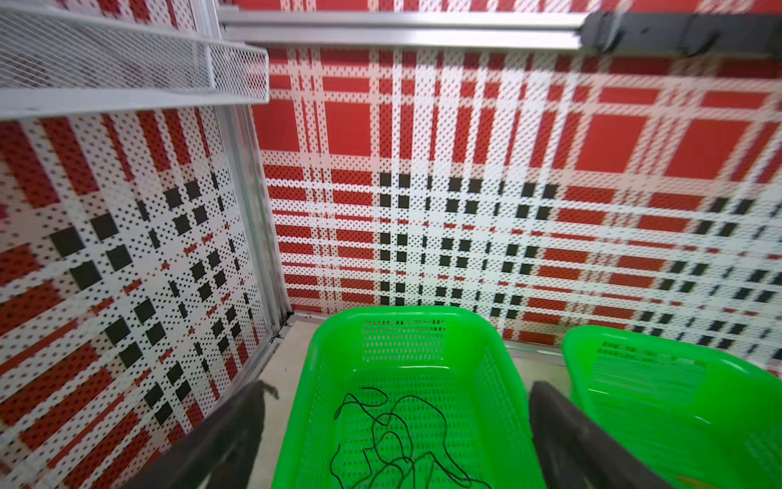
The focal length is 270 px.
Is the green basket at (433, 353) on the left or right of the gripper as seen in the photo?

right

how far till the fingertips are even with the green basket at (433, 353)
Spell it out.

twenty-six centimetres

